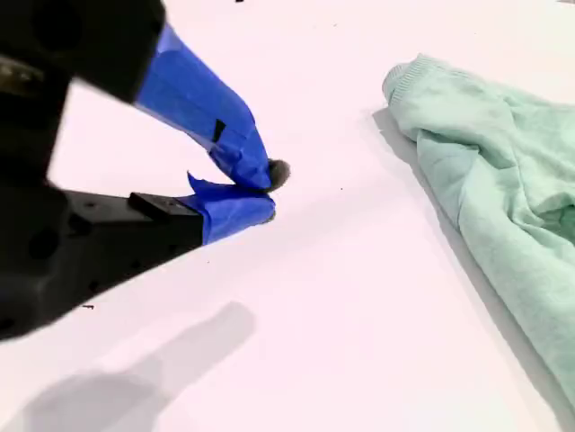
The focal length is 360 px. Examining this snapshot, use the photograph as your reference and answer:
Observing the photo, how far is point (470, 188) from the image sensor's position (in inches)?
7.13

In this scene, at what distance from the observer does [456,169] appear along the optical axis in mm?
189
